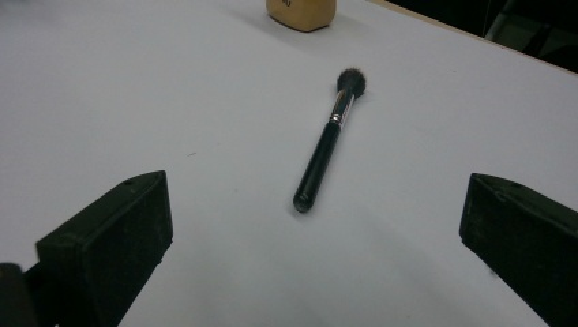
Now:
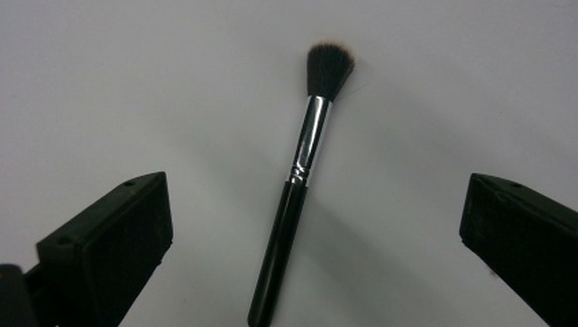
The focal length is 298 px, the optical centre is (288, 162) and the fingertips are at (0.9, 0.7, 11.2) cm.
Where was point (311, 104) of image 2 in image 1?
[343, 92]
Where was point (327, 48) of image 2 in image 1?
[354, 70]
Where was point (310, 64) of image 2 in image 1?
[340, 78]
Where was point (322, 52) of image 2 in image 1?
[350, 72]
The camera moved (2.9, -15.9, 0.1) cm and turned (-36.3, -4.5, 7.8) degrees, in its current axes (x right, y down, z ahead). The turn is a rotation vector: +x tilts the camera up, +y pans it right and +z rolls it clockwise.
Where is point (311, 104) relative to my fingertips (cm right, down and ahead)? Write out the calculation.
In image 1: (343, 92)
Lens distortion: small
With the camera's turn undone = (343, 92) rotated by (36.3, 4.5, -7.8) degrees = (370, -208)
Shift in y = -208 − 104 = -312 px
Pixels from centre = -208 − 162 = -370 px
Depth = (focal length × move down − pixels from centre × move ahead) ÷ shift = (298 × (-15.9) − (-370) × 0.1) ÷ (-312) = (-4738.2 − (-37)) ÷ (-312) = -4701.2 ÷ (-312) = 15.1 cm
Right of the camera = (x − centre x) × depth ÷ focal length = (311 − 288) × 15.1 ÷ 298 = 1.2 cm
Down from the camera = (y − centre y) × depth ÷ focal length = (104 − 162) × 15.1 ÷ 298 = -2.9 cm
Offset = (right, down, depth) − fingertips = (1.2, -2.9, 15.1) − (0.9, 0.7, 11.2) = (0.3, -3.6, 3.9) cm
Is that point where the fingertips would close? no
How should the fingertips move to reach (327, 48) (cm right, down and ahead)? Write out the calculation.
In image 1: (354, 70)
Lens distortion: small
With the camera's turn undone = (354, 70) rotated by (36.3, 4.5, -7.8) degrees = (390, -269)
Shift in y = -269 − 48 = -317 px
Pixels from centre = -269 − 162 = -431 px
Depth = (focal length × move down − pixels from centre × move ahead) ÷ shift = (298 × (-15.9) − (-431) × 0.1) ÷ (-317) = (-4738.2 − (-43.1)) ÷ (-317) = -4695.1 ÷ (-317) = 14.8 cm
Right of the camera = (x − centre x) × depth ÷ focal length = (327 − 288) × 14.8 ÷ 298 = 1.9 cm
Down from the camera = (y − centre y) × depth ÷ focal length = (48 − 162) × 14.8 ÷ 298 = -5.7 cm
Offset = (right, down, depth) − fingertips = (1.9, -5.7, 14.8) − (0.9, 0.7, 11.2) = (1.0, -6.4, 3.6) cm
Is that point where the fingertips would close? no
